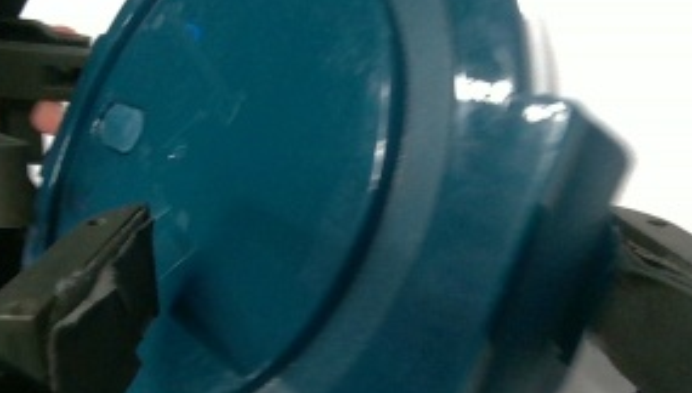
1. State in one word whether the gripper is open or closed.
Open
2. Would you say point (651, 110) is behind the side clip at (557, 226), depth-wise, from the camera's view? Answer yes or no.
yes
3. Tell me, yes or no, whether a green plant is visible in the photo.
No, there is no plant.
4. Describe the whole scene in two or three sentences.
A glossy blue, rounded plastic object with a raised rim and a protruding part on its right side fills most of the view. Dark gripper fingers are visible at the left and right edges, and the background is bright white. The image is somewhat blurry, with shiny highlights on the blue surface.
